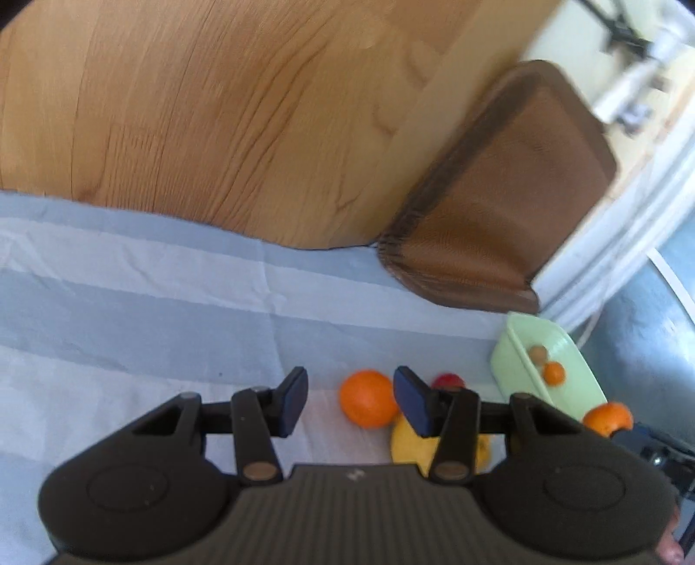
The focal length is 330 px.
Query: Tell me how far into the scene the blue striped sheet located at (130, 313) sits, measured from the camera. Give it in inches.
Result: I'd estimate 6.7 in.
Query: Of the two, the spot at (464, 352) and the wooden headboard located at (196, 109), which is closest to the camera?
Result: The wooden headboard located at (196, 109), it seems.
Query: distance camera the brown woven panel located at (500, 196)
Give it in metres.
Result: 0.368 m from the camera.
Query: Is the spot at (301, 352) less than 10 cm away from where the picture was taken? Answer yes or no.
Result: no
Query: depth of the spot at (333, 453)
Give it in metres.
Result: Looks like 0.178 m.
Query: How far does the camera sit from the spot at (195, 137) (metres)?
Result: It's 0.206 m away.
